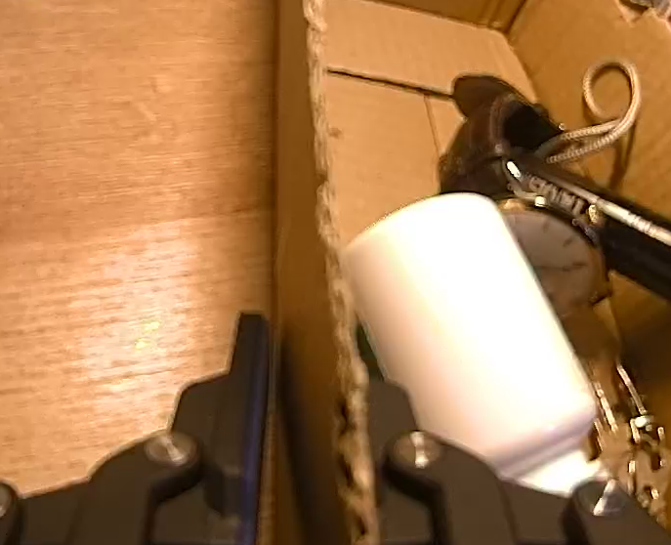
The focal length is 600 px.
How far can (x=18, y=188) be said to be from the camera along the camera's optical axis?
0.456ft

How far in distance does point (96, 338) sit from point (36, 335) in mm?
14

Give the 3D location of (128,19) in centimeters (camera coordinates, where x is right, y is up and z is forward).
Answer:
(-7.2, 8.7, 18.7)

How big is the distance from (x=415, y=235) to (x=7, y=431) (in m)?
0.094

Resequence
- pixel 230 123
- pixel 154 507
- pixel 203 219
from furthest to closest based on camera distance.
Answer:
1. pixel 230 123
2. pixel 203 219
3. pixel 154 507

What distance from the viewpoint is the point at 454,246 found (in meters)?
0.117

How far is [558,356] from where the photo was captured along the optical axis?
4.32 inches

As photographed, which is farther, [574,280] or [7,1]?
[7,1]

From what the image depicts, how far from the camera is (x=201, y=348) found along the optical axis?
13.6 cm

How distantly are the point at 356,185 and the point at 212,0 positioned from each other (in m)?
0.098

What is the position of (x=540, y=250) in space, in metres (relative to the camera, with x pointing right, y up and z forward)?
(0.051, 0.004, 0.143)

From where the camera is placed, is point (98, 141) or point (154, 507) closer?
point (154, 507)

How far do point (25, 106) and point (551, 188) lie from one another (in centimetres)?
14.7

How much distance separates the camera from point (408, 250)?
0.118 metres

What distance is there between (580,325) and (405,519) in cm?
11.9

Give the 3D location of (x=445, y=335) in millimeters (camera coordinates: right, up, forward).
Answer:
(21, -12, 111)

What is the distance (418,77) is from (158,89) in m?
0.096

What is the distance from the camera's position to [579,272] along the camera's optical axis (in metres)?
0.145

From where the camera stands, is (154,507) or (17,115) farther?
(17,115)

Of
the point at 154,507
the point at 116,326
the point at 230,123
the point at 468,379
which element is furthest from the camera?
the point at 230,123

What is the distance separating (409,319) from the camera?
4.53 inches

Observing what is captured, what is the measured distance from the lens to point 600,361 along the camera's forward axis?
168 mm

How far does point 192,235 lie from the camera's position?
151 millimetres
